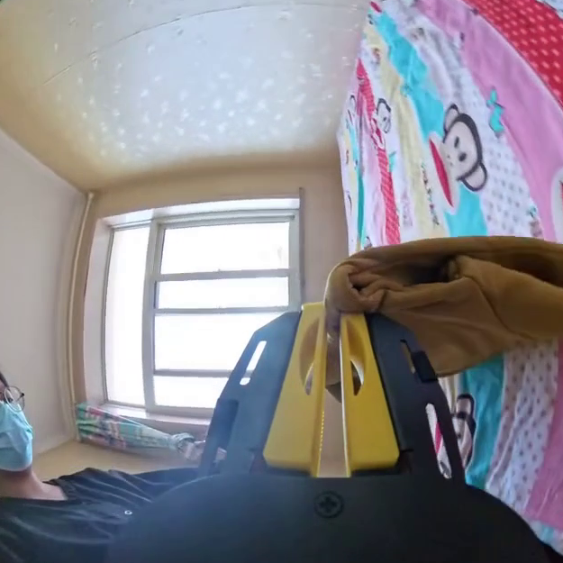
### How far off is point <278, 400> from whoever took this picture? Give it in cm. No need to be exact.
approx. 7 cm

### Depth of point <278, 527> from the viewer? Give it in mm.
approx. 36 mm

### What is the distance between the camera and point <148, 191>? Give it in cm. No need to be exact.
approx. 192 cm

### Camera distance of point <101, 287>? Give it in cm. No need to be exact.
approx. 201 cm

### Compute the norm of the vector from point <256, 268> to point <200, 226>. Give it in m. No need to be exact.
approx. 0.62 m

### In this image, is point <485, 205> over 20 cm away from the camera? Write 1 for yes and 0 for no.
1

